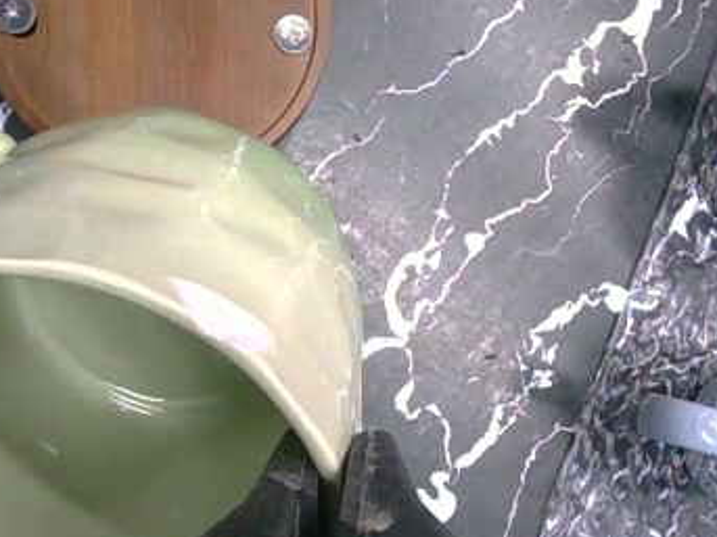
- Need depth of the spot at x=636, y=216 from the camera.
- 32.1 cm
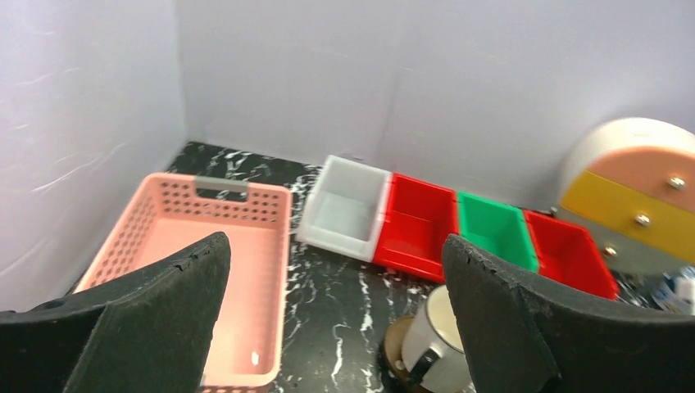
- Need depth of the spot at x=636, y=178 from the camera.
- 55.4 cm
